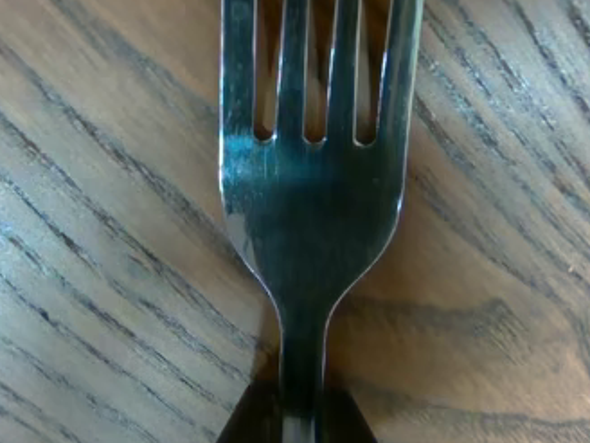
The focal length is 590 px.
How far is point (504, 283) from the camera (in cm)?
8.8
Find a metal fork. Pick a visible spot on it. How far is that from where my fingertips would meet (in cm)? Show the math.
Where the fingertips would meet: pixel (296, 408), depth ~ 9.5 cm
Metal fork: pixel (310, 193), depth ~ 7.9 cm
Ahead = object depth - fingertip depth = 7.9 - 9.5 = -1.6 cm
Right of the fingertips ~ 0.2 cm
Down from the fingertips ~ -3.5 cm
Total distance = sqrt(ahead**2 + right**2 + down**2) = sqrt((-1.6)**2 + 0.2**2 + (-3.5)**2) = 3.9 cm
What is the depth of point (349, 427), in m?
0.076
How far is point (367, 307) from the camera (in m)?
0.089
